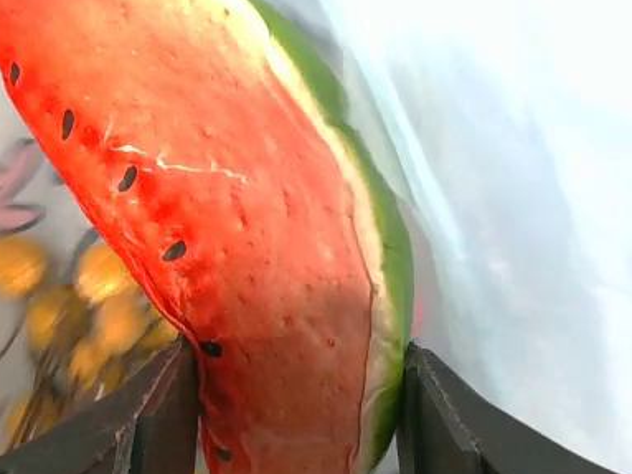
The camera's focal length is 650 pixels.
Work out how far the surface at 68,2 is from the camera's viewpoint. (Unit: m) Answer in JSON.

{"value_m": 0.118}

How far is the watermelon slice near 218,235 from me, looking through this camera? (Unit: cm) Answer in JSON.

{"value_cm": 11.9}

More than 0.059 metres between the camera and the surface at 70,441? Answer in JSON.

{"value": true}

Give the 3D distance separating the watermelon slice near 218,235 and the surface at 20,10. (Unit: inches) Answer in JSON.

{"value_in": 2.2}

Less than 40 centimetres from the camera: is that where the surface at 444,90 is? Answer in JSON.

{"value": true}

